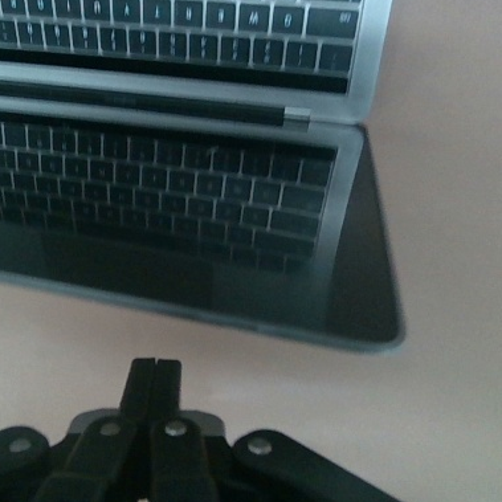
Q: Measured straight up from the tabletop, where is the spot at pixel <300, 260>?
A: It's 17.3 centimeters up.
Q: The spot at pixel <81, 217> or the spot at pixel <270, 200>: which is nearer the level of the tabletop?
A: It's the spot at pixel <270, 200>.
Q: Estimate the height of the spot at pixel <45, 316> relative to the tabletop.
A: It's 0.0 centimeters up.
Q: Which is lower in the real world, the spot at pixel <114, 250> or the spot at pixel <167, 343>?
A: It's the spot at pixel <167, 343>.
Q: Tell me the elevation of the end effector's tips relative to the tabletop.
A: I'd estimate 19.7 centimeters.
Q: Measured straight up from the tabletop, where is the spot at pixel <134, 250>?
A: It's 18.1 centimeters up.
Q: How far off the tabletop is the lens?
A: It's 30.5 centimeters up.
